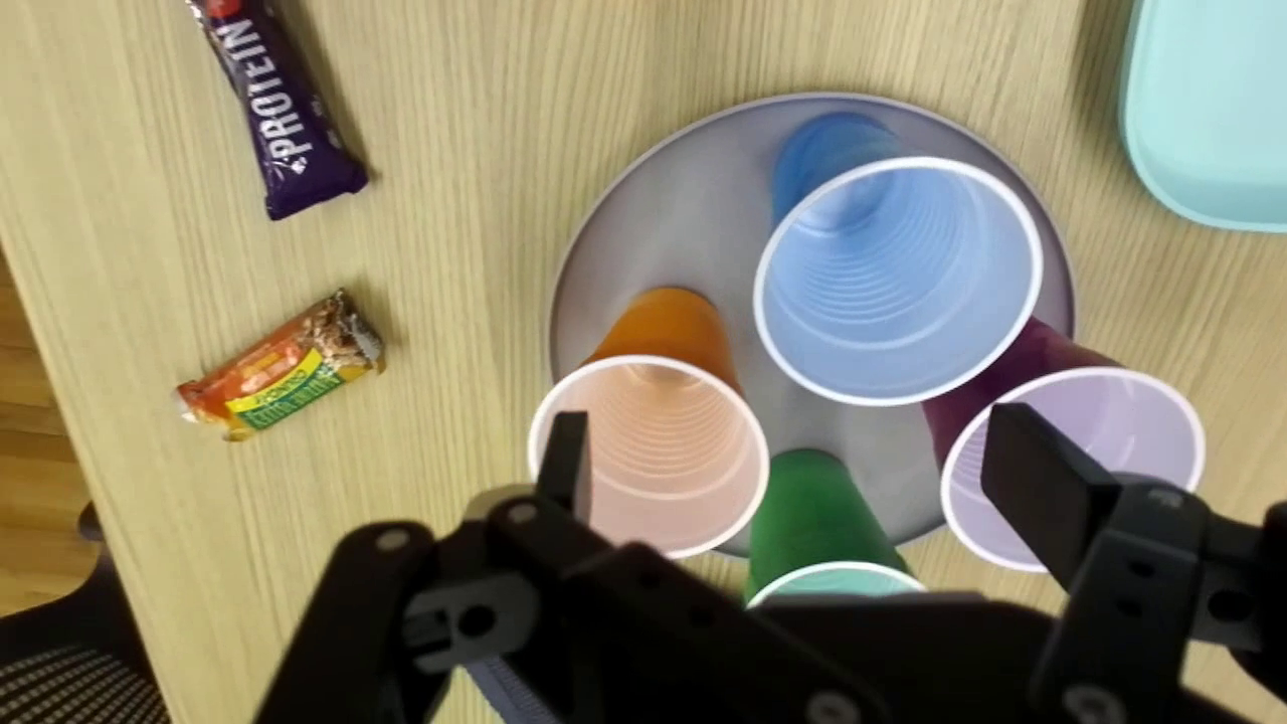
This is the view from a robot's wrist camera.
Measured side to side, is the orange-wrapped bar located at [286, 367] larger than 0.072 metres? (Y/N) N
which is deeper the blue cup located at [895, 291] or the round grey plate The round grey plate
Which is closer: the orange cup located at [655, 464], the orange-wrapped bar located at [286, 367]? The orange cup
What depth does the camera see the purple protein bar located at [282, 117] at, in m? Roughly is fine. Approx. 0.32 metres
